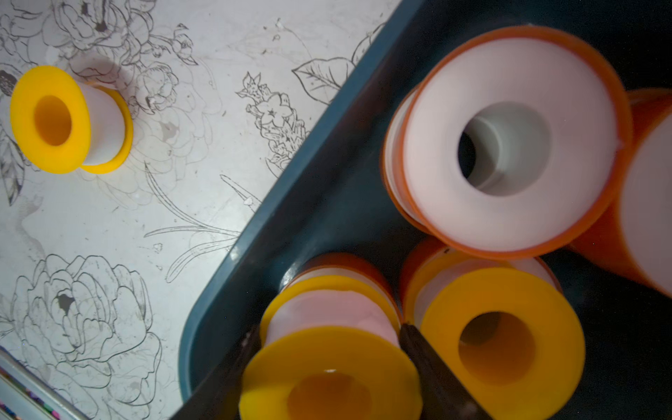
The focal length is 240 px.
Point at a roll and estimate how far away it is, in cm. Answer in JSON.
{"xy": [523, 89], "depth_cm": 7.9}
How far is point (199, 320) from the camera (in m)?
0.082
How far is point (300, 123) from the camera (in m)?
0.145
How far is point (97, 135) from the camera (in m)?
0.141
